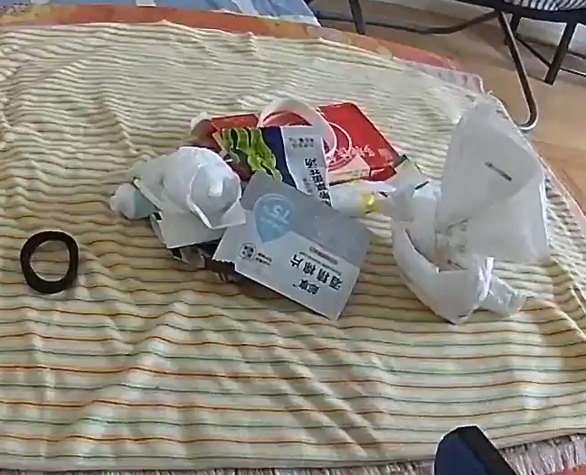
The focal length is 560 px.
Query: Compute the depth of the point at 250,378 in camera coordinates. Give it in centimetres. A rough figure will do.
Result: Maybe 27 cm.
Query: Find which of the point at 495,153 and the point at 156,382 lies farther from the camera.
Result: I'd go with the point at 495,153.
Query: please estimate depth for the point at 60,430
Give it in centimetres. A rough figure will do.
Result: The depth is 22 cm.
